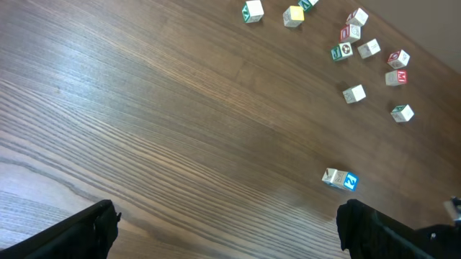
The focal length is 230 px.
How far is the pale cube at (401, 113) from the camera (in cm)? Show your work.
Physical span ≈ 4.3 cm
Opposite edges: (397, 106), (407, 121)
Span in pixels = √((407 - 397)² + (121 - 106)²) = 18 px
Depth = focal length × physical span / span in pixels = 230 × 4.3 / 18 = 54.9 cm
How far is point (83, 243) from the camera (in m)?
0.076
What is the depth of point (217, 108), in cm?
44.7
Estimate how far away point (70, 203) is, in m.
0.368
